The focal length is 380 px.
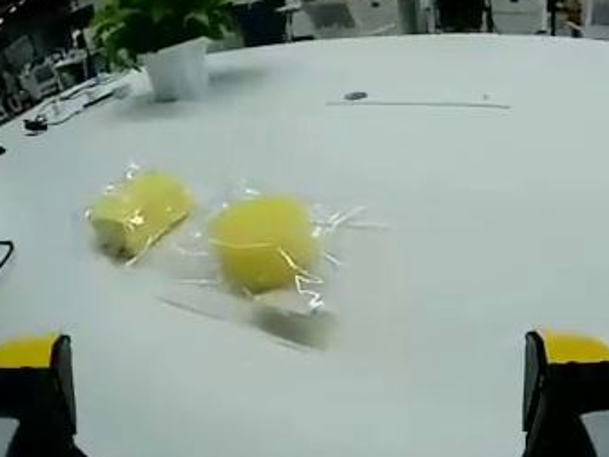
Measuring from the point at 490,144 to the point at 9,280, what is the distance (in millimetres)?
576

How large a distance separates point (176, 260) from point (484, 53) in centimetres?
77.6

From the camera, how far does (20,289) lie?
0.323m

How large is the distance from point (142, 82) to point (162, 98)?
1.378ft

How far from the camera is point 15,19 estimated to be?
383.2cm

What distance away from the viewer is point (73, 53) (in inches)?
176.71

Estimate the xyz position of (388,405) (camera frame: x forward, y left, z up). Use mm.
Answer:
(191, -46, -99)

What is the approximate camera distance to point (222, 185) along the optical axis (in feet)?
1.413

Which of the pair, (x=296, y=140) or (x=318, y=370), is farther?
(x=296, y=140)

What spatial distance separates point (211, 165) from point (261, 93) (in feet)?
0.998

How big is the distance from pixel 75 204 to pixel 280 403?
42.0 cm

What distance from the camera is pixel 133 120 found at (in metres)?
0.756

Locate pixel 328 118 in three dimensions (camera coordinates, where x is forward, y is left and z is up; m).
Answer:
(0.544, -0.036, 0.160)

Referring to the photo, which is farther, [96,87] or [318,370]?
[96,87]

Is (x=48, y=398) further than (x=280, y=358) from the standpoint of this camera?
No

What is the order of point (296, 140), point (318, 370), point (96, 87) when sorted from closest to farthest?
point (318, 370) → point (296, 140) → point (96, 87)

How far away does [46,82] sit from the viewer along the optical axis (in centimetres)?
431.4

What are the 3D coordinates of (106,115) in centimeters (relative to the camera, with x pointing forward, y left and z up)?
(87.2, 52.2, 28.2)

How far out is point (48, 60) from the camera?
4311 mm

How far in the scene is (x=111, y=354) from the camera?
24.8 cm

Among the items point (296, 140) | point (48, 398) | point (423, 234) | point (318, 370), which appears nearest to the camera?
point (48, 398)

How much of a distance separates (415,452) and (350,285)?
13.2cm

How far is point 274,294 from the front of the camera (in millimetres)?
268
